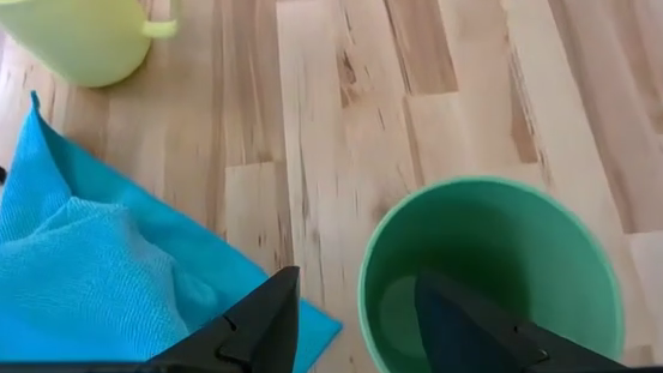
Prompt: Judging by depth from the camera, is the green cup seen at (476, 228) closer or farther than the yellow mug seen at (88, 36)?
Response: Closer.

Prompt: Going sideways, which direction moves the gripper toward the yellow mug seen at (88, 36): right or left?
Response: Left.

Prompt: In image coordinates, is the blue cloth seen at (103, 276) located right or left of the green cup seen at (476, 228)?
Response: Left.

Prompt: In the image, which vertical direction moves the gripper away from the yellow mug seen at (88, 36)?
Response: Down.

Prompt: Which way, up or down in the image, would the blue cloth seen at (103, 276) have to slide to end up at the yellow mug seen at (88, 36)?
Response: Up.

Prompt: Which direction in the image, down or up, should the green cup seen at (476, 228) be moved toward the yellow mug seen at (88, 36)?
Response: Up.

